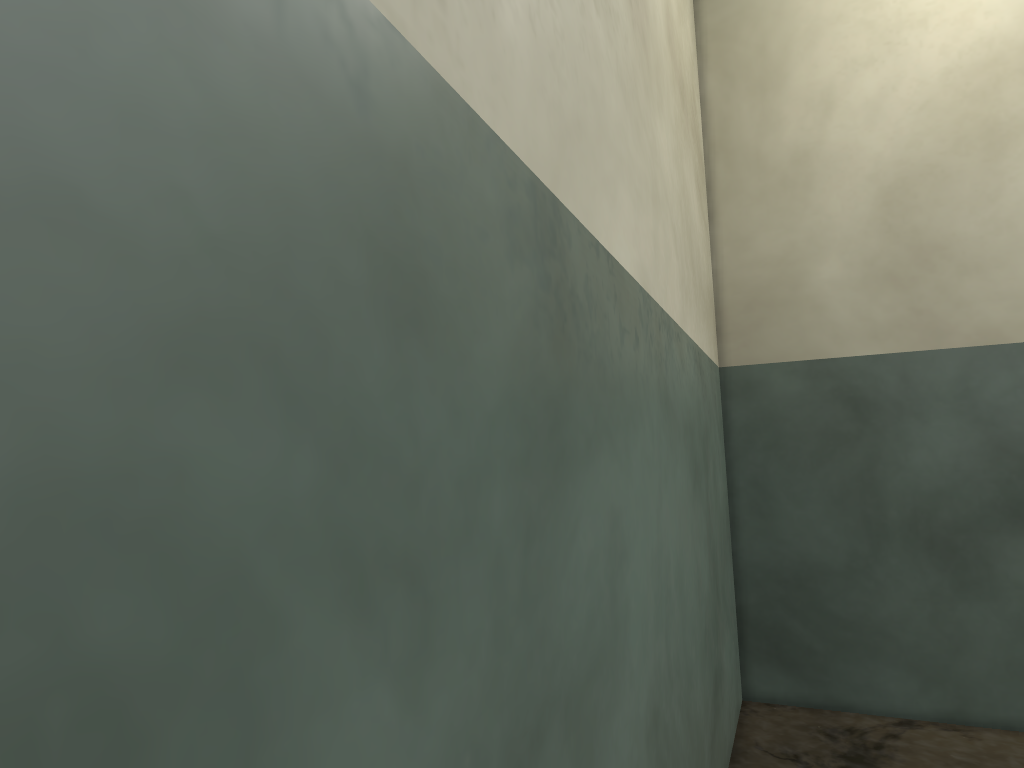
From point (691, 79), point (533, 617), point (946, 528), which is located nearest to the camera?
point (533, 617)

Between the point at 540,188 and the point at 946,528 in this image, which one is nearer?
the point at 540,188

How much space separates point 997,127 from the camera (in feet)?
6.143

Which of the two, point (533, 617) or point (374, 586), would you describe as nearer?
point (374, 586)

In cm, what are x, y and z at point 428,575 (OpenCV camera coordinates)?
(-5.1, 11.6, 39.1)

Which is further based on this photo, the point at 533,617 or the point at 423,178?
the point at 533,617

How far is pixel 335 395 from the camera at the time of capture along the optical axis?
12.75 inches

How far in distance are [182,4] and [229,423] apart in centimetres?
16.8

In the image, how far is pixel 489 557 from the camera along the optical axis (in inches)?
18.45

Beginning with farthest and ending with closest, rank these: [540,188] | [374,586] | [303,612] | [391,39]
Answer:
[540,188] > [391,39] > [374,586] > [303,612]

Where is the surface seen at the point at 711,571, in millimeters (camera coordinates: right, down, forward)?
(489, 459, 1575)

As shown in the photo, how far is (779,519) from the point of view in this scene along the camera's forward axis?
201.1 centimetres

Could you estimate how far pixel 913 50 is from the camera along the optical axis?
1.978 meters

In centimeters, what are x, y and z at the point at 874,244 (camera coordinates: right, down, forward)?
(111.3, -42.8, 197.3)

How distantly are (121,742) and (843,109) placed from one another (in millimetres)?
2394

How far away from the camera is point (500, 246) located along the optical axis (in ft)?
1.741

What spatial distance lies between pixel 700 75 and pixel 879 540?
64.18 inches

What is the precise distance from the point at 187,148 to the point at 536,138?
43.7 cm

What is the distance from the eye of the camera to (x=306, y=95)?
321 mm

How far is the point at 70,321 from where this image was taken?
206 mm

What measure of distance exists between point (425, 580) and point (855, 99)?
2.243 m

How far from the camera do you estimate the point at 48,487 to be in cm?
19.7

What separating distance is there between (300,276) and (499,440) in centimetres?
23.4
